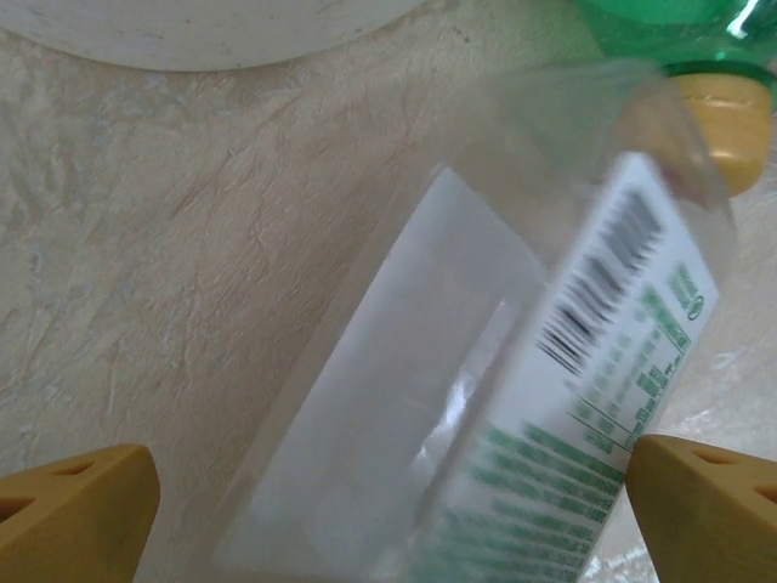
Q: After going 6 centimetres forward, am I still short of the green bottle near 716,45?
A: No.
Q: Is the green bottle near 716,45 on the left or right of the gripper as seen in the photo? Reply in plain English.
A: Relative to the end effector, the green bottle near 716,45 falls on the right.
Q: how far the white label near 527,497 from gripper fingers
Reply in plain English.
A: The white label near 527,497 sits 1.1 inches from the gripper's fingertips.
